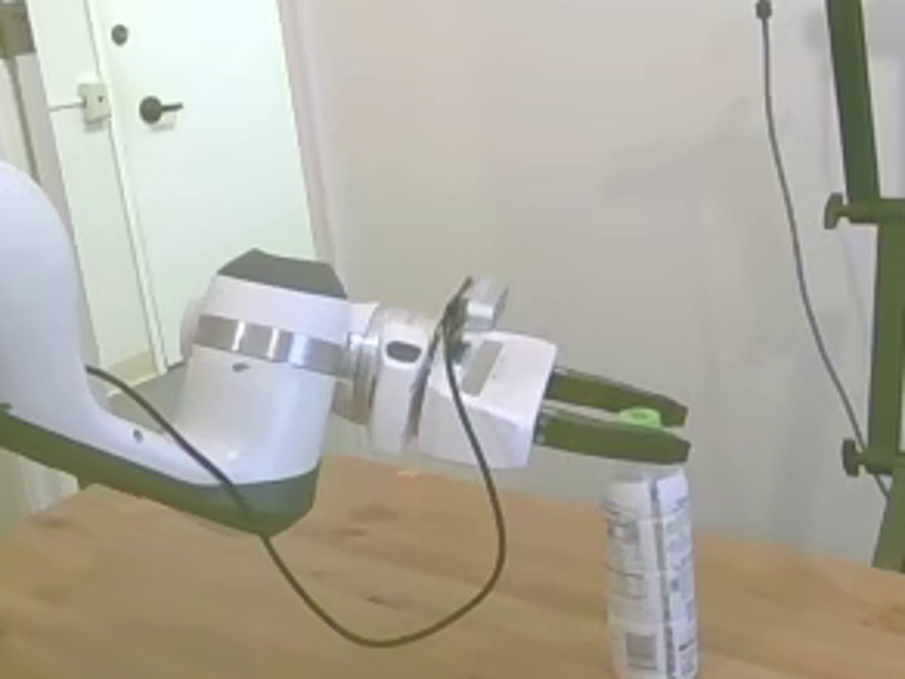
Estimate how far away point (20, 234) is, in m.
0.60
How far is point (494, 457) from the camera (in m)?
0.76
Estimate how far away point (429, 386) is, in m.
0.77
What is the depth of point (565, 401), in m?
0.87
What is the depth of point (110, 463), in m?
0.68
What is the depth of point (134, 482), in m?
0.69
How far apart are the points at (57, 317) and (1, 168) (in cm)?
8.0
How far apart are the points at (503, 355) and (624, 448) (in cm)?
12.4
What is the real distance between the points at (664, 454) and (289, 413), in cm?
24.8
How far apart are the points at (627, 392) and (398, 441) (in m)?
0.18
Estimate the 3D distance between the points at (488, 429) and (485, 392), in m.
0.04
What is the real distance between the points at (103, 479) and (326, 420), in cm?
15.1
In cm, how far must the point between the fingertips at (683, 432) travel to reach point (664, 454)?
4.0
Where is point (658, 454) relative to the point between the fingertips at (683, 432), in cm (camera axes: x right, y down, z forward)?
-2.4, 1.0, -3.3
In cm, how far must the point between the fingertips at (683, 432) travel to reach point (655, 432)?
4.6
